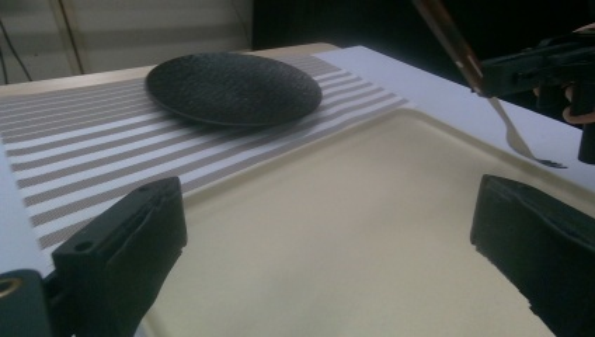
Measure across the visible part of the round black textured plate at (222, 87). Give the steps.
True size: about 20.2 cm
Edges: (146, 84), (320, 94)
Apparent size = sqrt((320 - 146)^2 + (94 - 84)^2) = 174 px
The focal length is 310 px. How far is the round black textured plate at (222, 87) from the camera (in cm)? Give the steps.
Distance = focal length * true size / apparent size = 310 * 20.2 / 174 = 36.0 cm
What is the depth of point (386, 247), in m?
0.227
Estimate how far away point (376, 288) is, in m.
0.200
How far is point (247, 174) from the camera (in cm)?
26.0
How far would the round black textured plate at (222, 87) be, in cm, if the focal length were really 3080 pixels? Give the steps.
Distance = focal length * true size / apparent size = 3080 * 20.2 / 174 = 357.6 cm
